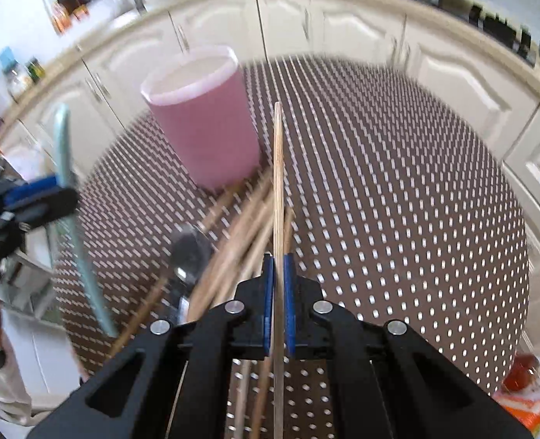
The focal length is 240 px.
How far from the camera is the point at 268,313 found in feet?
0.26

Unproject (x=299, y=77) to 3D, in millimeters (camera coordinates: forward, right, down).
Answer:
(302, 42, -205)

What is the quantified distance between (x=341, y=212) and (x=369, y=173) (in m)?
0.05

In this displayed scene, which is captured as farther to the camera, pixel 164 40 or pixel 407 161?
pixel 164 40

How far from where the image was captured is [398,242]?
176mm

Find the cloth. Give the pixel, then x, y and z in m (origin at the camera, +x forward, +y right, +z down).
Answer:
(392,201), at (0.193, 0.109, -0.014)

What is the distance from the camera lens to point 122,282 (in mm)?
192

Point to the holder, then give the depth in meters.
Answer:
(203, 124), 0.152 meters

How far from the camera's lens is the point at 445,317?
5.48 inches

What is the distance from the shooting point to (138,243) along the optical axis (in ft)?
0.69

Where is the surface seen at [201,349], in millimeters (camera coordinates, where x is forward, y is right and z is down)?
(59, -20, 37)

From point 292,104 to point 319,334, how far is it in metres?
0.27

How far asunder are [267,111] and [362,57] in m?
0.62

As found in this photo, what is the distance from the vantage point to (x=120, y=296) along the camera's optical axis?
0.609 feet

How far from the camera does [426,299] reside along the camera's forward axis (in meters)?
0.15

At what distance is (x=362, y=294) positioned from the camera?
0.16m

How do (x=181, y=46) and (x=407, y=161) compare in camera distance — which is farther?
(x=181, y=46)

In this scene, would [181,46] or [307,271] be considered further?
[181,46]

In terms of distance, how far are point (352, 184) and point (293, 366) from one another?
160 millimetres
